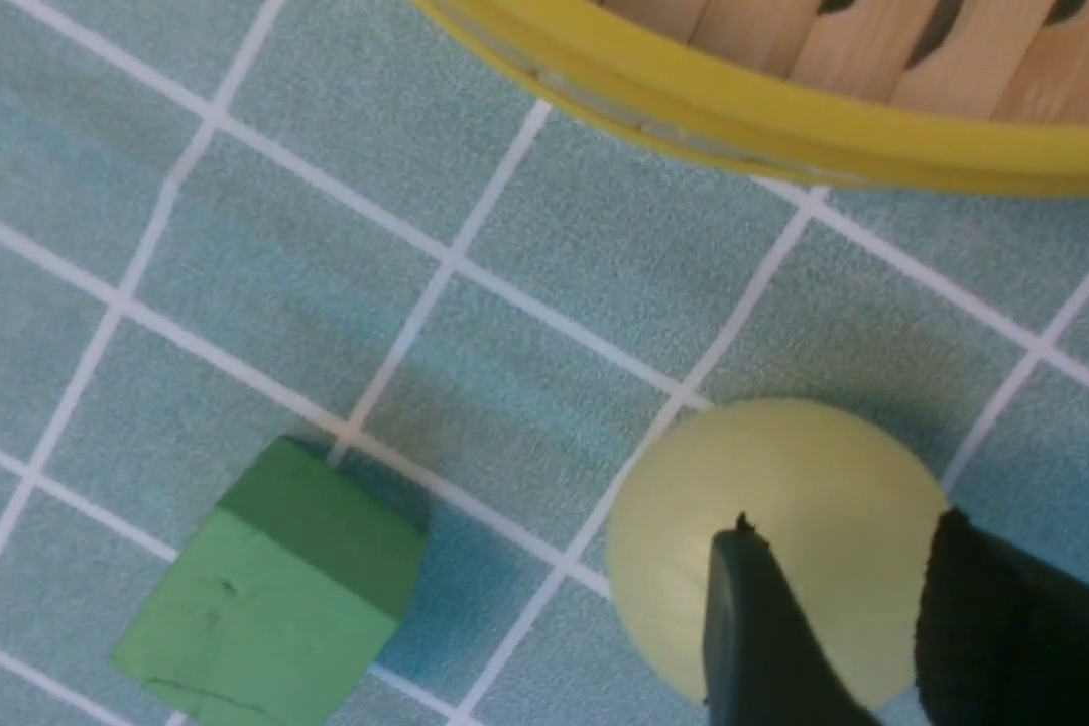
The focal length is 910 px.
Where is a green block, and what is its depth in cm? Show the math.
Location: (273, 611)
Edge pixels: (188, 542), (366, 668)
Span in the image = √((366 − 188)² + (668 − 542)²) = 218 px
Real span ≈ 3.4 cm
Distance = focal length × real span ÷ span in the image = 910 × 3.4 ÷ 218 = 14.2 cm
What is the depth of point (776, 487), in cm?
13.5
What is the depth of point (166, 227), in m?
0.166
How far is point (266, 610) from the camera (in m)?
0.144
